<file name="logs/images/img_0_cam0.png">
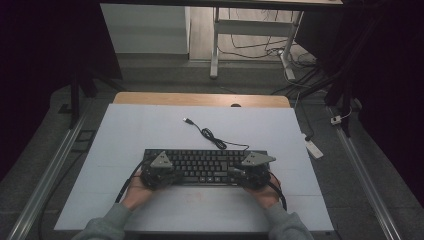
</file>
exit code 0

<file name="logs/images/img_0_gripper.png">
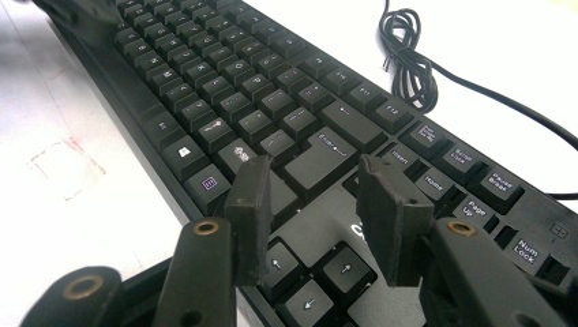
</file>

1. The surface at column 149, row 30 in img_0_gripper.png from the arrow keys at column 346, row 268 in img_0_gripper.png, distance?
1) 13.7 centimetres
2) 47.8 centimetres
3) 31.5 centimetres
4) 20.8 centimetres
4
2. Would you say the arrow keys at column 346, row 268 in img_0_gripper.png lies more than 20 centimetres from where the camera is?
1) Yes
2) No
2
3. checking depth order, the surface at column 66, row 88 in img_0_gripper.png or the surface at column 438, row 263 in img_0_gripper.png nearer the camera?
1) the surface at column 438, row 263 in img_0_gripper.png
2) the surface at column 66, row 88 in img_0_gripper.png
1
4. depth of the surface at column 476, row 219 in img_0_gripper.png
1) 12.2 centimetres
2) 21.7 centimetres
1
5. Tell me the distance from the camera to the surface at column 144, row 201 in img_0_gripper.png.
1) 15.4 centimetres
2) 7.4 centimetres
1
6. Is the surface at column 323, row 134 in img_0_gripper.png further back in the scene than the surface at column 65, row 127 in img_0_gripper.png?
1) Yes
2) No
2
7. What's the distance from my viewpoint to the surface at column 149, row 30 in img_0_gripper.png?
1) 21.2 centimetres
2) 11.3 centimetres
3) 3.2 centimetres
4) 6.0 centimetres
1
